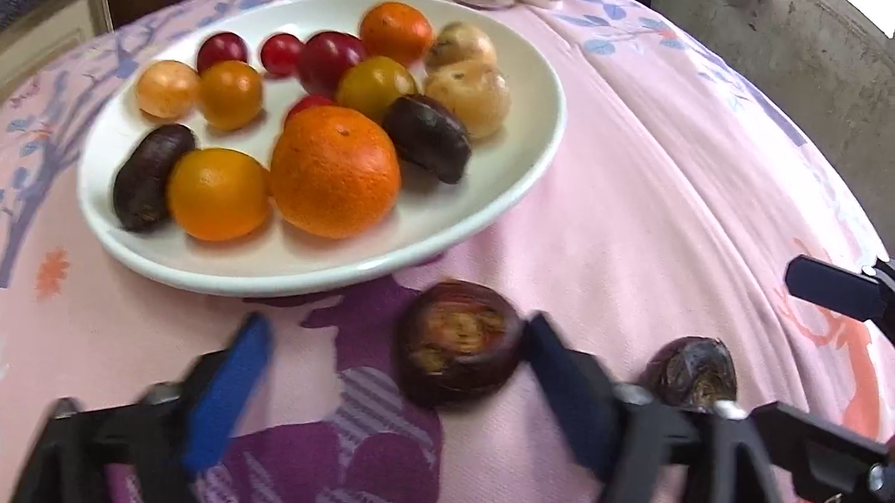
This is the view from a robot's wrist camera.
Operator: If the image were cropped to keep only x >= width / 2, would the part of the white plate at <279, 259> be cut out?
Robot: Yes
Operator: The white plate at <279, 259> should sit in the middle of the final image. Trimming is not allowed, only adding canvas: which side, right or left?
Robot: Left
